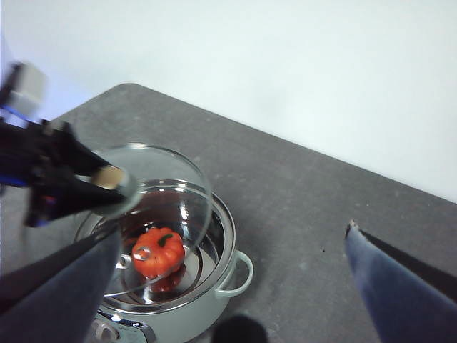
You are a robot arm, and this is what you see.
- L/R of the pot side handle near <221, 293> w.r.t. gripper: Left
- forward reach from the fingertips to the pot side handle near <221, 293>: 232mm
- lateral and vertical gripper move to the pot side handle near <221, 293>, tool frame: Left: 16mm / down: 241mm
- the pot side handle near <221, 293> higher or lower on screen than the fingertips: Lower
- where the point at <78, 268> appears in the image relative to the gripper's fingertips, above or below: Below
